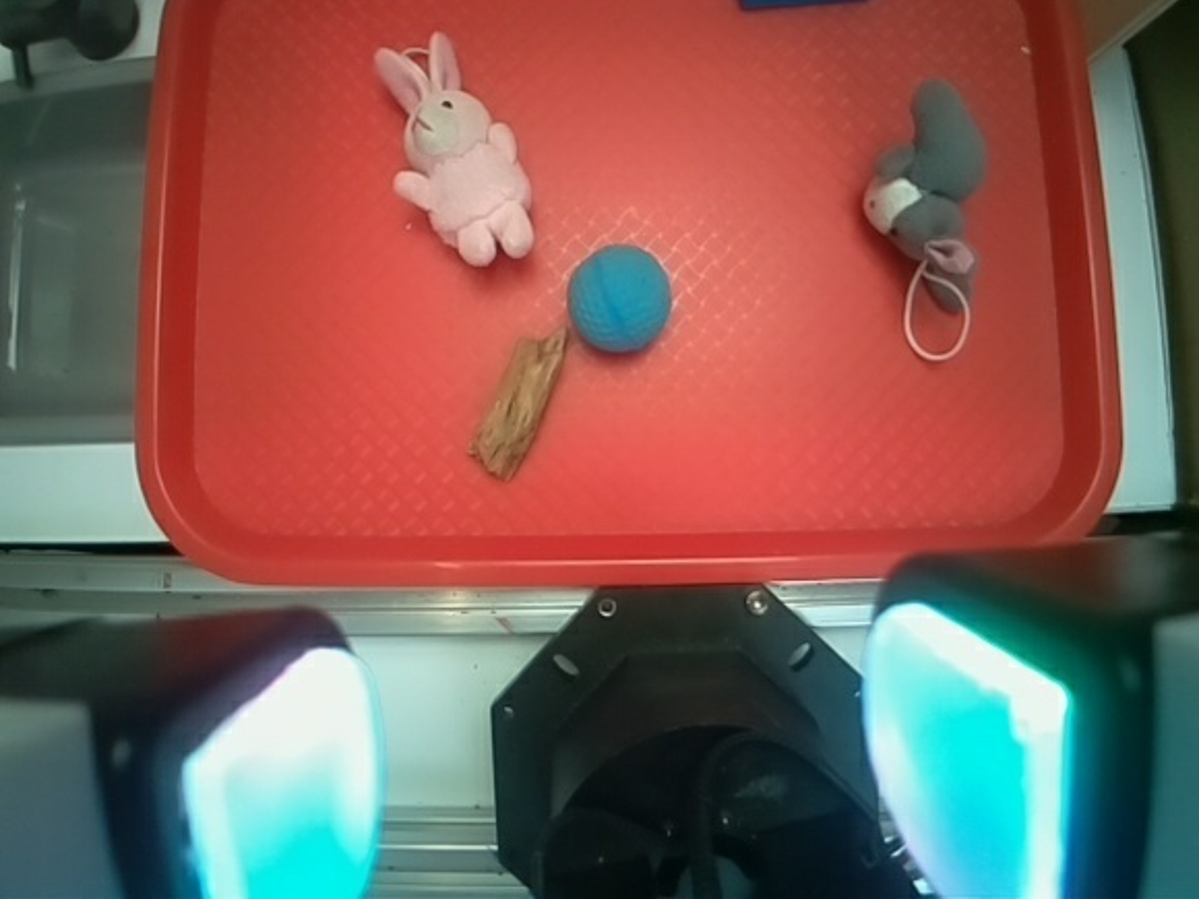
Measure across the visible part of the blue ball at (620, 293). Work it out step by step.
Real size: about 3.9 cm
Opposite edges: (620, 246), (620, 352)
Apparent size = 352 - 246 = 106 px
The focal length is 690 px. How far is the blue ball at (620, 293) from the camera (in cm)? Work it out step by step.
Depth = focal length * real size / apparent size = 690 * 3.9 / 106 = 25.4 cm
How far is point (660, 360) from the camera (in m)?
0.281
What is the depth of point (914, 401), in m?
0.283
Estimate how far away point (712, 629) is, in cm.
25.6
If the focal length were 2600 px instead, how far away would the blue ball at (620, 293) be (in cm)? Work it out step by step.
Depth = focal length * real size / apparent size = 2600 * 3.9 / 106 = 95.7 cm
